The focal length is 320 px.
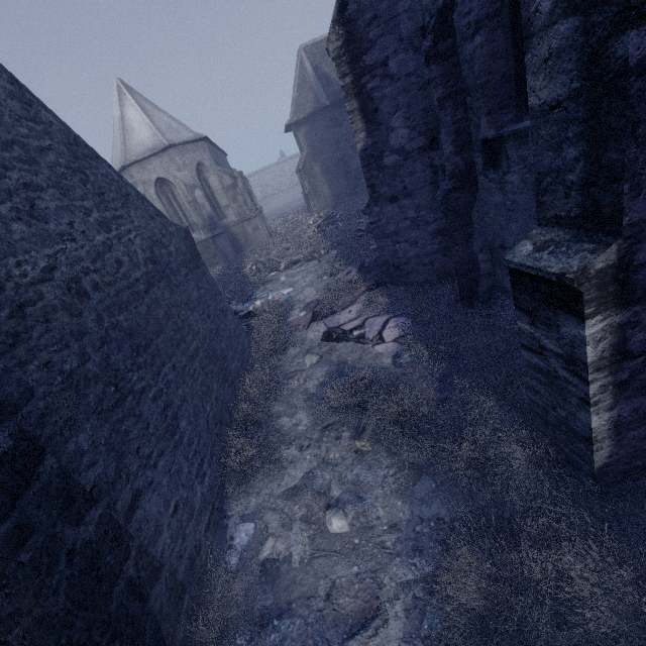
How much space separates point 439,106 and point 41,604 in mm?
6140

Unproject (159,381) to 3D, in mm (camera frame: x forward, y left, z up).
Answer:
(3934, 1985, -707)

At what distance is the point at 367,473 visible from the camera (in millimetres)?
3779

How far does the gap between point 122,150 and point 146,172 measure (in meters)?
1.78

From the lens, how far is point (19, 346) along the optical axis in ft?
8.06

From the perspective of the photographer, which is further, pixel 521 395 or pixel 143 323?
pixel 143 323

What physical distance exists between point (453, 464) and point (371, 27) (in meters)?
6.37

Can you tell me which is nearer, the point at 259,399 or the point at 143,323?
the point at 143,323

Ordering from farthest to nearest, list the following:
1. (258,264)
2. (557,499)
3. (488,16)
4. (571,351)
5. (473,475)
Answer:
1. (258,264)
2. (488,16)
3. (473,475)
4. (557,499)
5. (571,351)

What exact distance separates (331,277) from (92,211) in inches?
289

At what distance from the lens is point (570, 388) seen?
2281 millimetres

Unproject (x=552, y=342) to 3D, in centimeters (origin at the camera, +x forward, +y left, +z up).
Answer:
(226, -160, -14)

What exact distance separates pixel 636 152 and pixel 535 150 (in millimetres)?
589

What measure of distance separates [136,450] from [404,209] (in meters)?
5.86

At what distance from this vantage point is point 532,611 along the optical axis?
207 cm

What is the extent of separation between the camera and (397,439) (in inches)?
147

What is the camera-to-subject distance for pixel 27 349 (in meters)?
2.51

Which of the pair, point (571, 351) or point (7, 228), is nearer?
point (571, 351)

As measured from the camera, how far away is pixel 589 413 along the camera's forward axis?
2.20 metres

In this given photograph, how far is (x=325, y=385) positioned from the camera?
221 inches

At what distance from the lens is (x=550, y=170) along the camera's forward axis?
201cm

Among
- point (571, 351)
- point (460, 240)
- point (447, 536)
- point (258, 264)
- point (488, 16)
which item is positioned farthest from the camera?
point (258, 264)

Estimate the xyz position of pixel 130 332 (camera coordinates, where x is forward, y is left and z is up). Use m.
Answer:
(3.75, 2.23, -0.11)
